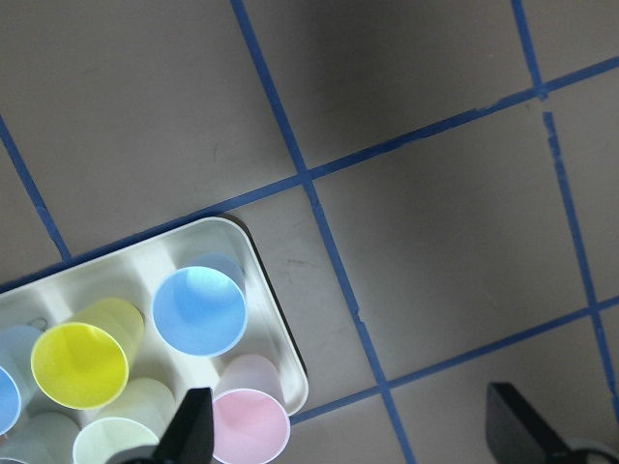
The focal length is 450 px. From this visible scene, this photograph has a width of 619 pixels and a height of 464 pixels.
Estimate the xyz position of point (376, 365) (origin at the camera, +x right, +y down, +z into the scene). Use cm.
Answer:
(6.8, 13.9, 47.2)

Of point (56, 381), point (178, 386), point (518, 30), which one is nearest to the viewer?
point (56, 381)

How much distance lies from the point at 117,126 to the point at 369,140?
0.755 feet

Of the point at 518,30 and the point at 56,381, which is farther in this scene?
the point at 518,30

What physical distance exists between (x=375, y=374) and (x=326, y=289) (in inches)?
4.31

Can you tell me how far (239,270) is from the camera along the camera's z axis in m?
0.42

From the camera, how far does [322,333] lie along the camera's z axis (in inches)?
18.11

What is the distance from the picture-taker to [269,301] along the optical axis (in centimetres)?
44.5

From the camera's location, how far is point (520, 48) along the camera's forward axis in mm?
414

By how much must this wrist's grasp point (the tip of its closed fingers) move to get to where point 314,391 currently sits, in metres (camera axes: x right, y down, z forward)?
(-0.010, 0.108, 0.312)

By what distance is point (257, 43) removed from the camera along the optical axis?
15.64 inches

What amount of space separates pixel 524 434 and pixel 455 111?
0.36 metres

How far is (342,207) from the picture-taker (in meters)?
0.43

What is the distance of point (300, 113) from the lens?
41.3cm

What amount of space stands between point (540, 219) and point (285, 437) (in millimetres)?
322

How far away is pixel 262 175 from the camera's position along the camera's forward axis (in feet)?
1.38

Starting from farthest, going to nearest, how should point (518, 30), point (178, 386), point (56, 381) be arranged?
point (178, 386) → point (518, 30) → point (56, 381)

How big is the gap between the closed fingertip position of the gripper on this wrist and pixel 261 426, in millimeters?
277

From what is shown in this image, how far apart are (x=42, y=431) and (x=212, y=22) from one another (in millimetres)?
405

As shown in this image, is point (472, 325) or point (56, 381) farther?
point (472, 325)

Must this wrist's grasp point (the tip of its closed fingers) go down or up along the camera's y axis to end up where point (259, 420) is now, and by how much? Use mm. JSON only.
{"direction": "down", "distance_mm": 113}

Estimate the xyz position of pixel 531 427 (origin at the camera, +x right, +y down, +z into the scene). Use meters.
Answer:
(0.057, 0.051, 0.117)

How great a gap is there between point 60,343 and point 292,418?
9.41 inches

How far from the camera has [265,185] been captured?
424 mm

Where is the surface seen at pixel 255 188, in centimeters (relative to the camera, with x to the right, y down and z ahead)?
(-5.3, -4.2, 42.4)

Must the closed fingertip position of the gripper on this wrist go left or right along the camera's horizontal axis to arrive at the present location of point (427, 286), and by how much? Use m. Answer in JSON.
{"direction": "right", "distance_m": 0.106}
